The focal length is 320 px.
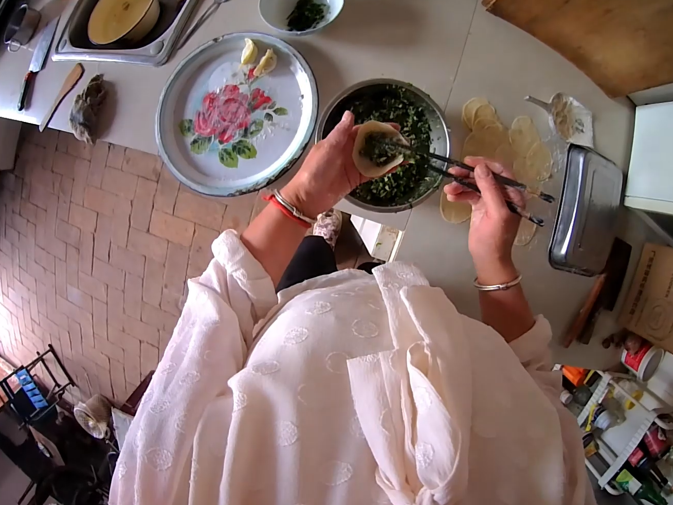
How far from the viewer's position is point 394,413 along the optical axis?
17.8 cm

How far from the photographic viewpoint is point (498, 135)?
0.54m

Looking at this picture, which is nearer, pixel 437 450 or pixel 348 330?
pixel 437 450

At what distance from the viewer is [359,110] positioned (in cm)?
48.6

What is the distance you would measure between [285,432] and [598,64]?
2.980ft

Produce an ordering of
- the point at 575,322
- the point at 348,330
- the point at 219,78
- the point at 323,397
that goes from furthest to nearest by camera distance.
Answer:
the point at 575,322, the point at 219,78, the point at 348,330, the point at 323,397

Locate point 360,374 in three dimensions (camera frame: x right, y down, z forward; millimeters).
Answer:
(16, 84, 207)

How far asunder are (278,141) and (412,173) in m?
0.25

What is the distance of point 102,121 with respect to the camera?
1.673ft

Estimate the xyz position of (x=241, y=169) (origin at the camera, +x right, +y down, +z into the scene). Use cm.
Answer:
(-17.5, -15.1, 55.0)

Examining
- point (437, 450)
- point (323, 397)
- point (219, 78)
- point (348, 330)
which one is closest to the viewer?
point (437, 450)

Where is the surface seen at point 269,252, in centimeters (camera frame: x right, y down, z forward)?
(-7.9, 0.0, 36.8)

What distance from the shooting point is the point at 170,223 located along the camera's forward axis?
1313mm

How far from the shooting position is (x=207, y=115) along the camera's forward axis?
52.7 cm

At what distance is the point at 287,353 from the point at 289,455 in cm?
7.8

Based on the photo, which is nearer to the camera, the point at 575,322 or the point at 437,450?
the point at 437,450

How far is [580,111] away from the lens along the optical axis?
0.51m

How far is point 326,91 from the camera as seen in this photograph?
52.9 cm

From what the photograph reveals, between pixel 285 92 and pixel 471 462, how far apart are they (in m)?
0.59

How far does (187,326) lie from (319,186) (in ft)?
0.73

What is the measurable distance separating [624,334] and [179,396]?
108.7 centimetres

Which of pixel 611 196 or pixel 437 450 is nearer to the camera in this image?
pixel 437 450

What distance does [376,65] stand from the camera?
20.49 inches
